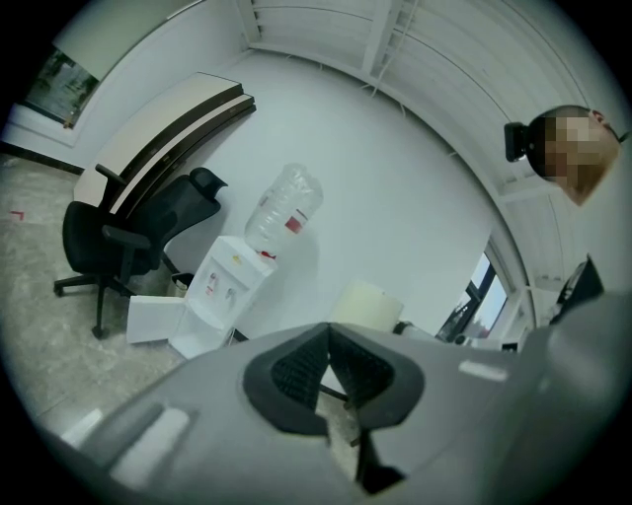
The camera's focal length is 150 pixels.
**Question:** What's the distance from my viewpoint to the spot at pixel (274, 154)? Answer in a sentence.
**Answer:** From where the picture was taken, the spot at pixel (274, 154) is about 41.7 in away.

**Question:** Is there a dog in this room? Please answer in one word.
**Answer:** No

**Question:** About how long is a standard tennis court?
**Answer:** A standard tennis court is about 23.8 metres (78 feet) long.

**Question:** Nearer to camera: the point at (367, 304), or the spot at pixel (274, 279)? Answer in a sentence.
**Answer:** Checking the point at (367, 304) against the spot at pixel (274, 279), the one with less depth is the point at (367, 304).

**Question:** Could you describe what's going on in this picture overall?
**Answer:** This is a fisheye view of a plain, white-walled room, with dark gripper jaws in the foreground. A black office chair stands near a white water dispenser topped with a clear bottle, and a long curved piece of furniture sits by the wall. A person's head with a blurred face shows at the right.

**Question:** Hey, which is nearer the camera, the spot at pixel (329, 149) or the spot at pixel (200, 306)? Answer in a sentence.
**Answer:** Comparing the spot at pixel (329, 149) with the spot at pixel (200, 306), the nearer to the camera is the spot at pixel (200, 306).

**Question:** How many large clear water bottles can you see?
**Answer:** Just one

